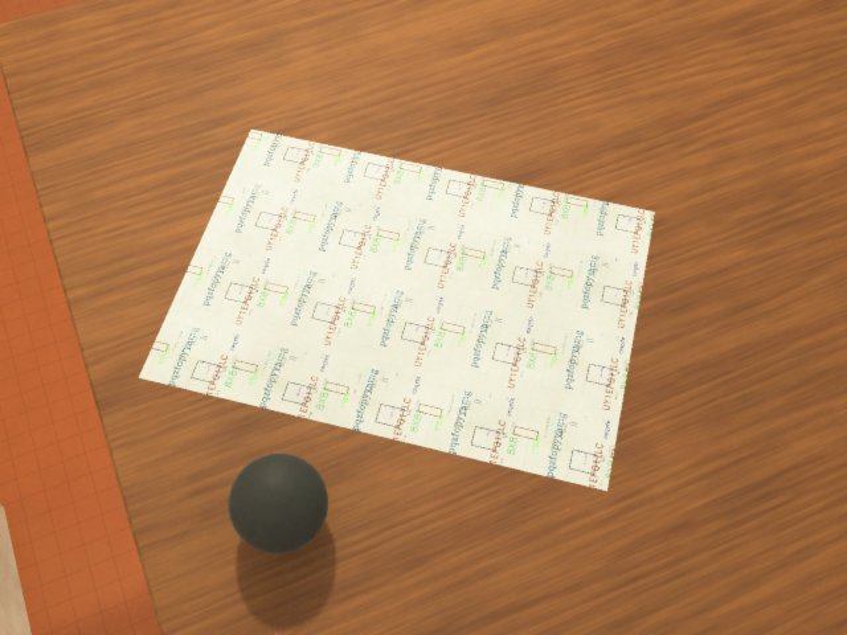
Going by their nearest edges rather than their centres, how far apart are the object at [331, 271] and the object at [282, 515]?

4cm.

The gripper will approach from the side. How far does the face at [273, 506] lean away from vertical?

68 degrees.

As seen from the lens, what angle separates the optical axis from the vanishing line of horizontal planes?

60 degrees.

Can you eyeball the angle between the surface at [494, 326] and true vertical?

90 degrees.

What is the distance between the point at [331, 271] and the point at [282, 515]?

19cm.

